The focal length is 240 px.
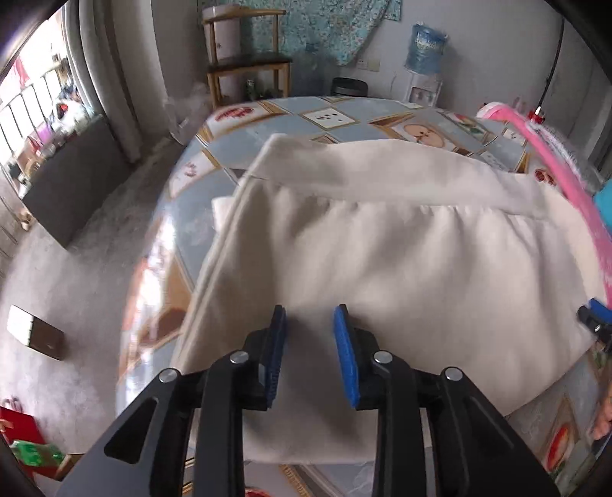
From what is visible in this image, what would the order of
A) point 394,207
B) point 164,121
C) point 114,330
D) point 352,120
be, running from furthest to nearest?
point 164,121
point 114,330
point 352,120
point 394,207

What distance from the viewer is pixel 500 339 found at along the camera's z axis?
11.2 centimetres

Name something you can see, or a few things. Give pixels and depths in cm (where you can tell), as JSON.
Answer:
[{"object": "cream garment", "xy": [402, 268], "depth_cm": 13.7}, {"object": "fruit-patterned table", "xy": [230, 126], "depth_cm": 27.9}, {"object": "small box", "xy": [34, 331]}, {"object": "wooden chair", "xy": [245, 65], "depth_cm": 78.1}, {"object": "grey floor", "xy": [69, 287]}, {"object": "water dispenser", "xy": [425, 69]}]

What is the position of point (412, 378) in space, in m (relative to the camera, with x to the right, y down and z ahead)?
(0.035, 0.040, 0.065)

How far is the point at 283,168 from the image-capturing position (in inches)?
6.97

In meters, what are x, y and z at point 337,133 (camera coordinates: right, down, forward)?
(0.040, -0.158, 0.270)

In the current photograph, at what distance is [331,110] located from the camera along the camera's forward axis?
0.31 metres

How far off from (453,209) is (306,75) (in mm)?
1546

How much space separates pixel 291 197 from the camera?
159 mm

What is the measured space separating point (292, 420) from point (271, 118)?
0.34 meters

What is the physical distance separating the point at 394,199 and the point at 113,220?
113.1 cm

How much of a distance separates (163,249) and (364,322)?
16.7 cm

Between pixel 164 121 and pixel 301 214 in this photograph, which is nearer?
pixel 301 214

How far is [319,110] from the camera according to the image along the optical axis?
1.018 feet

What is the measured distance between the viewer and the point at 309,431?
90mm

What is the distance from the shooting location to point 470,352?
11.1 cm

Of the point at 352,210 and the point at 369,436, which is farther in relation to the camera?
the point at 352,210

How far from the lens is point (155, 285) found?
0.16 metres
